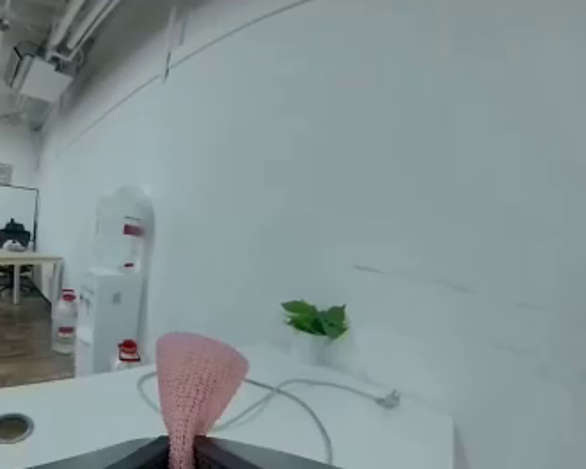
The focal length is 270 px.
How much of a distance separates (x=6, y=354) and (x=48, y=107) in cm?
384.4

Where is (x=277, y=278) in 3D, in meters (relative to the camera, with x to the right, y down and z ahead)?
(-0.048, 0.148, 0.942)

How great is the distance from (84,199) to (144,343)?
1.572 m

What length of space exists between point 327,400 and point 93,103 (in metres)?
3.051

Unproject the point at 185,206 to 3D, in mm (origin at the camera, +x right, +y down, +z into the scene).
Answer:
(-495, -147, 1234)

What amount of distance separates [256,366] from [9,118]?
219.16 inches

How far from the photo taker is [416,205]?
2.569 ft

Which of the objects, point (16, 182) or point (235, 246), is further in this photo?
point (16, 182)

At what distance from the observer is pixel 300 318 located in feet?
2.544

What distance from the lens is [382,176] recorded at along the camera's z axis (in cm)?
84.1

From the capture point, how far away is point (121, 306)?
3.916ft

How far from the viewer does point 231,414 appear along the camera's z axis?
39.8 centimetres

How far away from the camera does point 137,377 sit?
41.5 cm

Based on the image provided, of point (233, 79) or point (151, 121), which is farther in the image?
point (151, 121)

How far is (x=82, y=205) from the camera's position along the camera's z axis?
197.6 cm

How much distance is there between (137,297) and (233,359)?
1444mm

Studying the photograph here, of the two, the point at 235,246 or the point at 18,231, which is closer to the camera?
the point at 235,246

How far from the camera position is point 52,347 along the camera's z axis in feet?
4.974

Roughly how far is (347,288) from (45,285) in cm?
389.9

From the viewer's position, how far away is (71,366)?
137.4cm

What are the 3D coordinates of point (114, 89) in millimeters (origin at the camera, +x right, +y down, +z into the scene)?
(-1358, -1323, 1911)

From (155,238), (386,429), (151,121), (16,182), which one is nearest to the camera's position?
(386,429)

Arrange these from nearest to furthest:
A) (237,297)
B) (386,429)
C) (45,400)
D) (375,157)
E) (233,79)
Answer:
(45,400) → (386,429) → (375,157) → (237,297) → (233,79)
